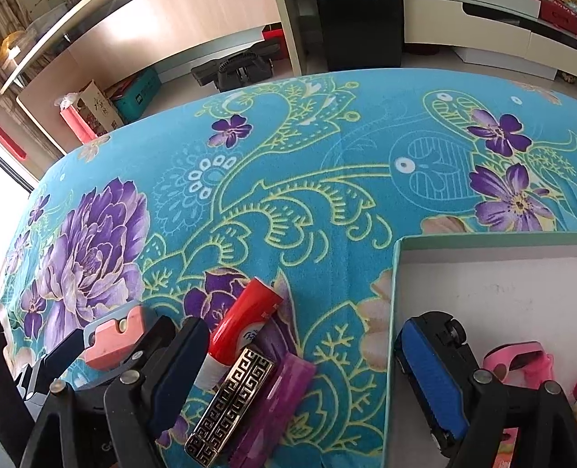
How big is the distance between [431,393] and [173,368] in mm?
88

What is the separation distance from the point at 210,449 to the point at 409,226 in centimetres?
18.1

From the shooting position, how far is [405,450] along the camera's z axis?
0.100 metres

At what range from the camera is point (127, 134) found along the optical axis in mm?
315

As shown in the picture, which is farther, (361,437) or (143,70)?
(143,70)

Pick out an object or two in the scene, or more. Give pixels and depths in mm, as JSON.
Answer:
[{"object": "pink-and-blue block", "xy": [114, 340], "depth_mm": 153}, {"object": "red tube", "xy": [240, 331], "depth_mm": 140}, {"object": "gold-patterned bar", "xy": [231, 407], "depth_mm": 126}, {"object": "purple case", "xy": [274, 416], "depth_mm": 124}]

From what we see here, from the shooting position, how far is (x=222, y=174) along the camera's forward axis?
21.8 centimetres

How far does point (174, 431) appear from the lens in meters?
0.133

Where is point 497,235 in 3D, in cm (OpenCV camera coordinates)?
(11.2, -0.1, 11.7)

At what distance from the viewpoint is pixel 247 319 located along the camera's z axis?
0.141 metres

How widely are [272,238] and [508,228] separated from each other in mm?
165

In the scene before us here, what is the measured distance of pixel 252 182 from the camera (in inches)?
8.16

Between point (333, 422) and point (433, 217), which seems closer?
point (333, 422)

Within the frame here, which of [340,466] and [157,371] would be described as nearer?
[157,371]

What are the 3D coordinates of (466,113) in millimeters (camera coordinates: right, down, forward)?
(157, -111, 193)

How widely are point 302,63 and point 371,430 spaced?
1031 millimetres

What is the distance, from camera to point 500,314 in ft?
0.394

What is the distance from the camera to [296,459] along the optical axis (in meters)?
0.113
